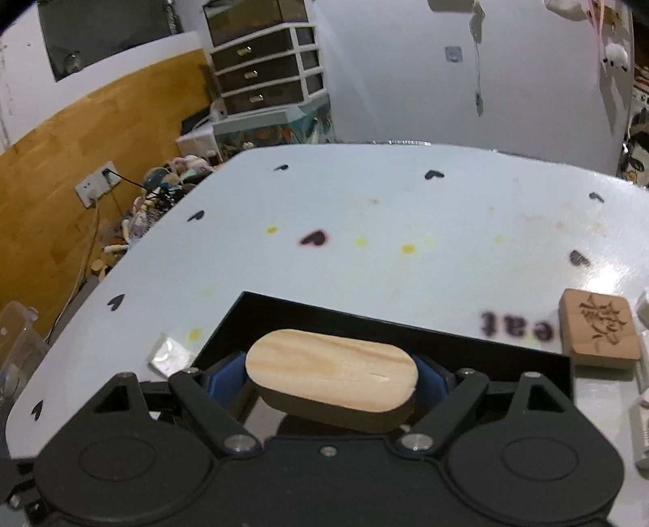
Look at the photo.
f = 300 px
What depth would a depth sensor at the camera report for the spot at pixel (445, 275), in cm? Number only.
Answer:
26
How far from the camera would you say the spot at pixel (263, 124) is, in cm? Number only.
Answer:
86
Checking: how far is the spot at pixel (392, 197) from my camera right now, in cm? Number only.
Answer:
36
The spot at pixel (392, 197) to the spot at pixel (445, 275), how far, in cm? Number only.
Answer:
15
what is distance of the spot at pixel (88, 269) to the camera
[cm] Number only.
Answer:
78
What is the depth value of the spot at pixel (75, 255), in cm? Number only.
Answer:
73
